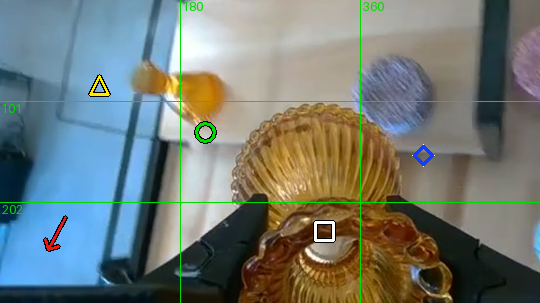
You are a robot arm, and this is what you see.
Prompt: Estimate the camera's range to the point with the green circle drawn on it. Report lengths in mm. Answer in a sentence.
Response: The z-distance from the camera to the point with the green circle drawn on it is 443mm.

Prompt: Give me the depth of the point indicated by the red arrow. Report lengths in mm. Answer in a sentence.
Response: From where the picture was taken, the point indicated by the red arrow is about 2203mm away.

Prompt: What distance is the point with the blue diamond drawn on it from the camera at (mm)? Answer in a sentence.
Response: The estimated depth of the point with the blue diamond drawn on it from the camera is 349mm.

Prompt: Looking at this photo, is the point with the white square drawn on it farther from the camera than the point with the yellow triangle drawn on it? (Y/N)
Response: N

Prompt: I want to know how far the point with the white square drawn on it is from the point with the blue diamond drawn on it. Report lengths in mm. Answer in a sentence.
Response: The vector from the point with the white square drawn on it to the point with the blue diamond drawn on it has a length of 302mm.

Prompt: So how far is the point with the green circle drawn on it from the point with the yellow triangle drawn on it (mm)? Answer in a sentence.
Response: The actual distance between the point with the green circle drawn on it and the point with the yellow triangle drawn on it is close to 1910mm.

